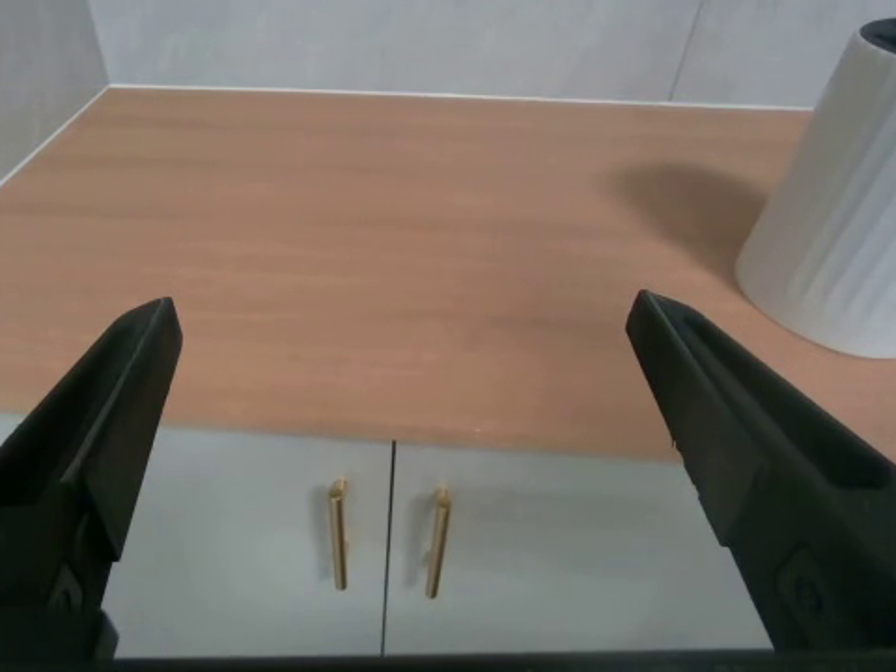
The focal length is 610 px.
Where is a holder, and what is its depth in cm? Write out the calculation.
Location: (865, 196)
Endpoints: (848, 43), (848, 353)
Apparent span = 353 − 43 = 310 px
Real span ≈ 21.3 cm
Depth = focal length × real span ÷ apparent span = 610 × 21.3 ÷ 310 = 41.9 cm
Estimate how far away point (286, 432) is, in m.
0.38
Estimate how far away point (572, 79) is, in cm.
78.7
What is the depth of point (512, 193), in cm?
59.8
